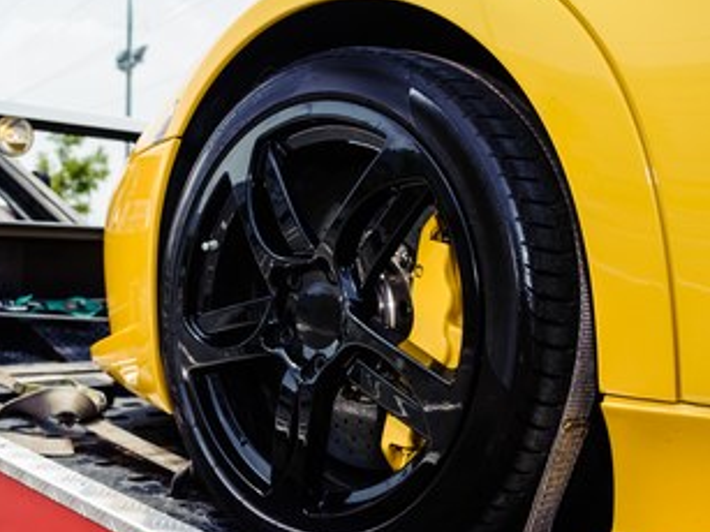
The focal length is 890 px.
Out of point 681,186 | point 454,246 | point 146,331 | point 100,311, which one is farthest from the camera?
point 100,311

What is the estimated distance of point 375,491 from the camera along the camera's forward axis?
1.22 meters

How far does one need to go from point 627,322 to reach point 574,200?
15 centimetres

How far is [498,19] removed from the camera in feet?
3.69

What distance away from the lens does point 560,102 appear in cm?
106

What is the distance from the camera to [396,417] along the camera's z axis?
3.88 ft

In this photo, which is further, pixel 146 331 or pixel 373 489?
pixel 146 331

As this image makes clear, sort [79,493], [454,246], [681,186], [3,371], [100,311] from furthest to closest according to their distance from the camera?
[100,311] → [3,371] → [79,493] → [454,246] → [681,186]

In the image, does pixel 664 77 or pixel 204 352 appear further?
pixel 204 352

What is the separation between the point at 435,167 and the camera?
114 centimetres

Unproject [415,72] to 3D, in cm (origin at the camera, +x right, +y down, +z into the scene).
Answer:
(8, -25, 119)

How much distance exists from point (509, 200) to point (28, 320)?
2374mm

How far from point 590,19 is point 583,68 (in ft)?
0.17

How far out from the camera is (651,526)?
3.21 ft

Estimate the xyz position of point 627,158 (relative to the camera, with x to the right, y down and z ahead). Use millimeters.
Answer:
(289, -113, 996)

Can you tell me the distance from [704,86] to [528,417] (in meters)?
0.40

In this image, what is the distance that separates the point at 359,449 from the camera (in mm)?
1373

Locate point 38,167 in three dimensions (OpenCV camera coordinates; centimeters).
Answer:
(-143, -44, 394)

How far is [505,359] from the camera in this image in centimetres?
105

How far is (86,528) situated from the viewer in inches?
53.5

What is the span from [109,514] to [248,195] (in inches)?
21.1

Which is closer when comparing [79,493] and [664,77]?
[664,77]

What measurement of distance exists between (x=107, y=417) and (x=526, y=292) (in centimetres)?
138
